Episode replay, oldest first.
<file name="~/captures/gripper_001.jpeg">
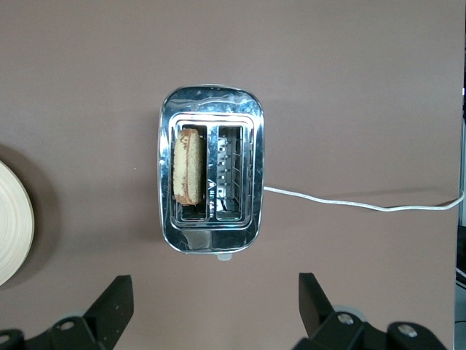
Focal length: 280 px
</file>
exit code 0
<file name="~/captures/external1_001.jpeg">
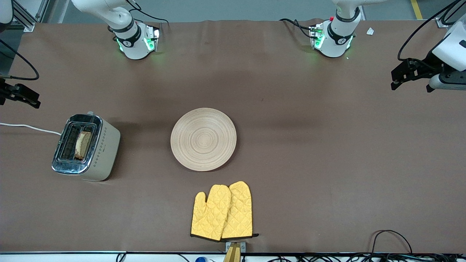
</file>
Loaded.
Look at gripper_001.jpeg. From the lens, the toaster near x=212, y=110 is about 15.7 inches away.
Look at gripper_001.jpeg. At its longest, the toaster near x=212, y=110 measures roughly 9.7 inches.
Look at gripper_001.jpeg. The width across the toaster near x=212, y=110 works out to 6.1 inches.
